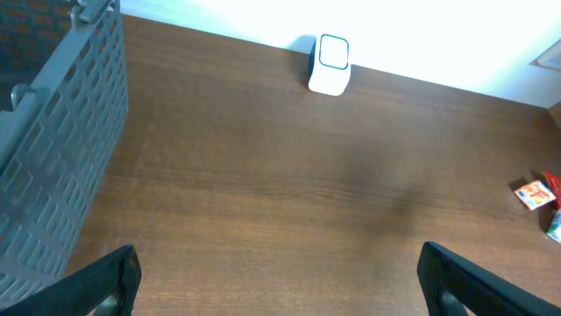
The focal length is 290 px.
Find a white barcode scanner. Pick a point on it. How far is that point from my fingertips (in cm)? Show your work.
Where the fingertips would meet: at (278, 259), depth ≈ 9.5 cm
White barcode scanner: at (330, 64), depth ≈ 65.3 cm
Ahead = object depth - fingertip depth = 65.3 - 9.5 = 55.8 cm
Right of the fingertips ≈ 11.2 cm
Down from the fingertips ≈ -24.9 cm
Distance = √(ahead² + right² + down²) = √(55.8² + 11.2² + (-24.9)²) = 62.1 cm
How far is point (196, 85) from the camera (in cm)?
60.6
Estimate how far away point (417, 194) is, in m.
0.61
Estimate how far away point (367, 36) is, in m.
0.72
